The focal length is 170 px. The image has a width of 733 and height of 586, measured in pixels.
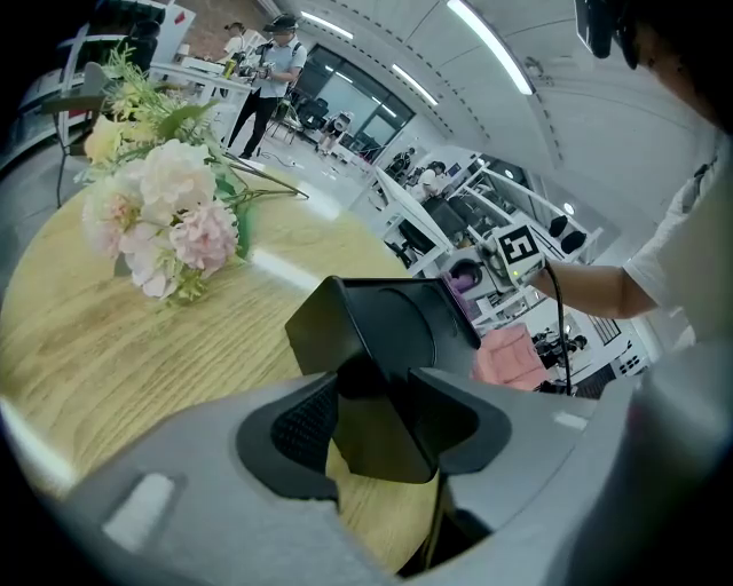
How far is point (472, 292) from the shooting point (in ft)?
0.91

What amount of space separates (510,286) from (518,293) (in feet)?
5.42

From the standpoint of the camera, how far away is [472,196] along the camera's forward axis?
2.33 m

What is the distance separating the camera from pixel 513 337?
149.4 cm

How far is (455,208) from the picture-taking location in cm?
208.0

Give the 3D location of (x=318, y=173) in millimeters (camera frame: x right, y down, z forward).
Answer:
(-873, -2023, 2596)

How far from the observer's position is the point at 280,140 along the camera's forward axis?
2526 mm

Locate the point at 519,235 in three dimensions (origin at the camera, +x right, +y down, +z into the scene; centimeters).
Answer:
(23.8, -8.7, 21.7)

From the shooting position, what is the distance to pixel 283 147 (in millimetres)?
2394

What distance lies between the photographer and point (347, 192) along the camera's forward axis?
113.07 inches

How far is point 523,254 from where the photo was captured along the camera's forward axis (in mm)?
207

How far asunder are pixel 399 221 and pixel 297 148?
298.0cm

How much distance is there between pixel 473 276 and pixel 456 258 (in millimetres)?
50

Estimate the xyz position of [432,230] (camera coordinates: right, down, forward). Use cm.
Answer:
(43.0, -40.8, 111.0)

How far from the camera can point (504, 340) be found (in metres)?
1.49
